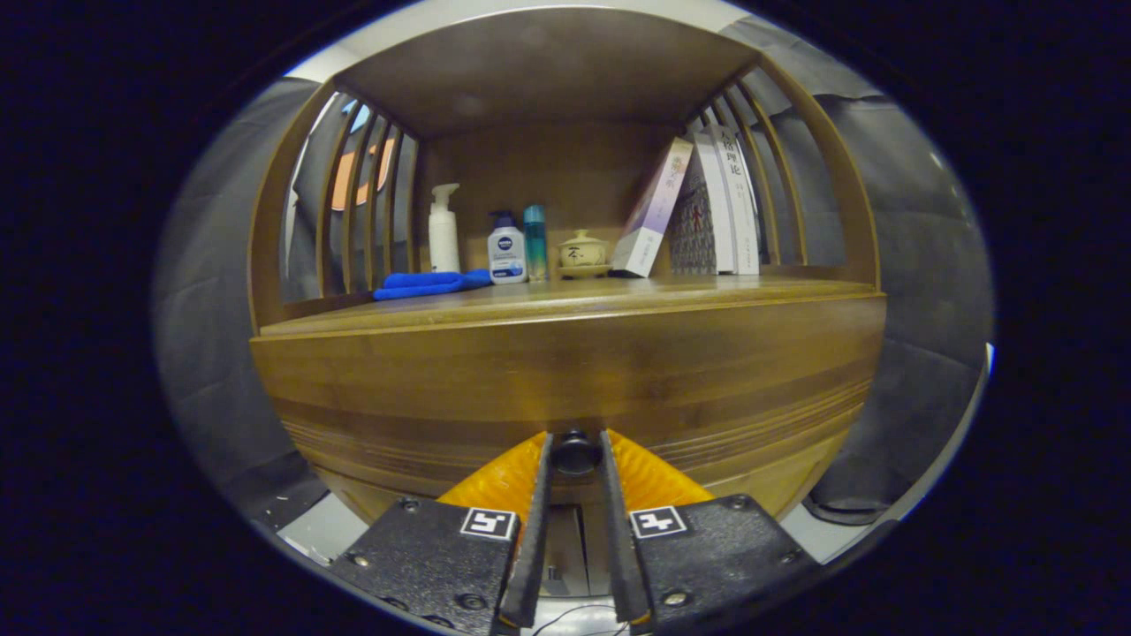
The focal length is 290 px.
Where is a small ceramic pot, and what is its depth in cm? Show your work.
Location: (583, 250)
Opposite edges: (557, 247), (607, 247)
Size in pixels = 607 - 557 = 50 px
True size ~ 7.2 cm
Distance from the camera = focal length * true size / size in pixels = 290 * 7.2 / 50 = 41.8 cm
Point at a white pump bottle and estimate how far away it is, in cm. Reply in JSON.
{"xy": [442, 219], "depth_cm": 37.6}
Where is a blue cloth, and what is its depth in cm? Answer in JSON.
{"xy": [406, 285], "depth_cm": 32.9}
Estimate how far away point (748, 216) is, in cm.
30.0
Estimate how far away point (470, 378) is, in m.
0.13
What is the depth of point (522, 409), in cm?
13.2
